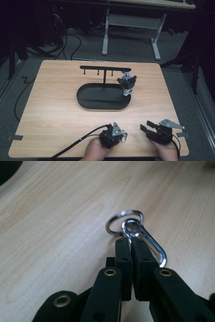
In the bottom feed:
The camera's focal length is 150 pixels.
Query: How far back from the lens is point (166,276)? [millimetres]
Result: Around 66 millimetres.
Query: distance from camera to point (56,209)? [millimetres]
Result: Around 134 millimetres.
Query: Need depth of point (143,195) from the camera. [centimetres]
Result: Around 14.4 centimetres.
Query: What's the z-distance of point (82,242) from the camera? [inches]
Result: Around 4.7 inches.
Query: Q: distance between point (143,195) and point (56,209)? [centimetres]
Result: Around 8.4 centimetres.
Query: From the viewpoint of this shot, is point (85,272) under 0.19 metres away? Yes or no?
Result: Yes.
